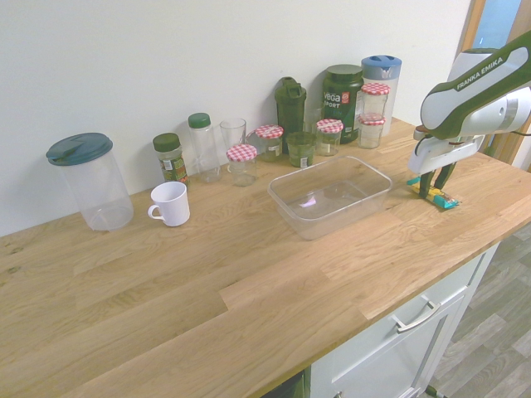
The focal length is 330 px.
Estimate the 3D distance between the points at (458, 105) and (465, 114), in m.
0.020
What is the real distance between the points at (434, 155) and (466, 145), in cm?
10.0
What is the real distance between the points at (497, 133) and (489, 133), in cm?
1.5
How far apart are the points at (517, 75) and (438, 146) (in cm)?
27.7
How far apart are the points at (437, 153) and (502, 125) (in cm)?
15.9
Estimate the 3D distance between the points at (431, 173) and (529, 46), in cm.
37.9
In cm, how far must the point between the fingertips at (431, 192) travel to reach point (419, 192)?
3.6
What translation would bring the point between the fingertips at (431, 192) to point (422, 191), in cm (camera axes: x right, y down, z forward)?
-3.4, -0.4, -2.6
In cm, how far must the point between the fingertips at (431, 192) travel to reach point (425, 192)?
4.4
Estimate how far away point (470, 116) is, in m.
0.537
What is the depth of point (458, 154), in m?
0.754
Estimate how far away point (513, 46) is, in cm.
43.4
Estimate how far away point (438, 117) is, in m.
0.566
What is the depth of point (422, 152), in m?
0.698
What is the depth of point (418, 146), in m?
0.696
